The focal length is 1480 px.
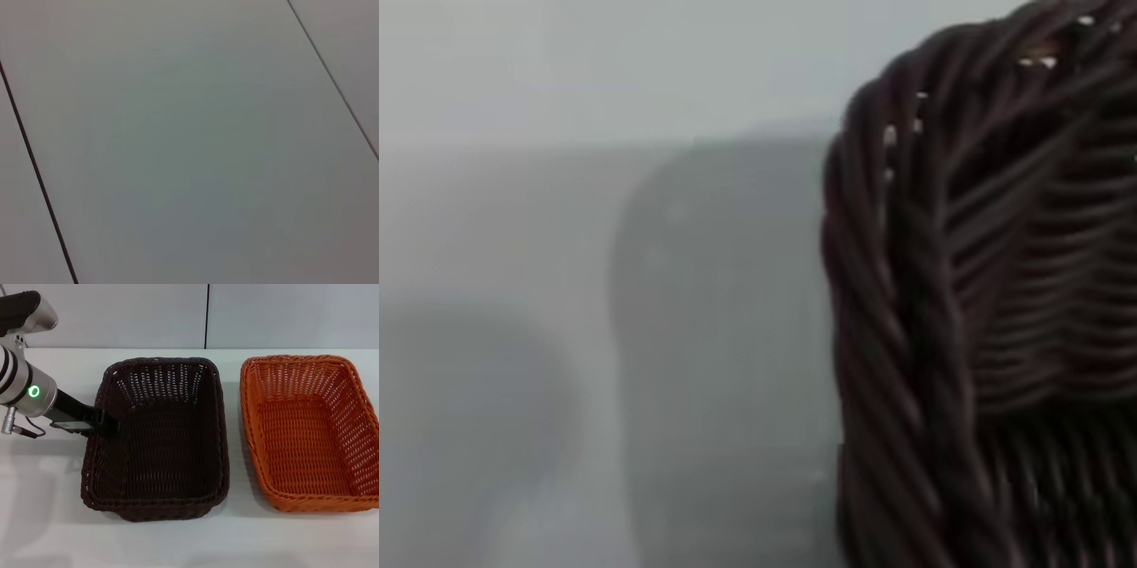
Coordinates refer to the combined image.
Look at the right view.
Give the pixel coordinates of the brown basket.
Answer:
[1123,430]

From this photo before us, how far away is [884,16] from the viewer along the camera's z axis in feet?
1.271

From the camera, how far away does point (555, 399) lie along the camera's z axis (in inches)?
12.35

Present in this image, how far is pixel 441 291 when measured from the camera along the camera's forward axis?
0.317 metres

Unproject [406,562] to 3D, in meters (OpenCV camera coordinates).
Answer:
(-0.070, 0.055, 0.288)

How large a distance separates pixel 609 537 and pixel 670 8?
0.137m

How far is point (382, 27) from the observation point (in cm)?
34.4

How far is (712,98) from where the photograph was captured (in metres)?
0.360

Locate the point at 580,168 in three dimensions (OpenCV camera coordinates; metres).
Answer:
(-0.041, -0.026, 0.340)

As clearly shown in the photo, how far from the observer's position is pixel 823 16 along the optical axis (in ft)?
1.254

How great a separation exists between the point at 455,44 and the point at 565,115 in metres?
0.030

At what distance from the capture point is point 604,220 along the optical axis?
33.6cm

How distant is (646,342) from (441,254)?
0.048 m

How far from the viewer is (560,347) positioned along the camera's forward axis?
31.9 centimetres

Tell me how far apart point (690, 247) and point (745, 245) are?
14mm
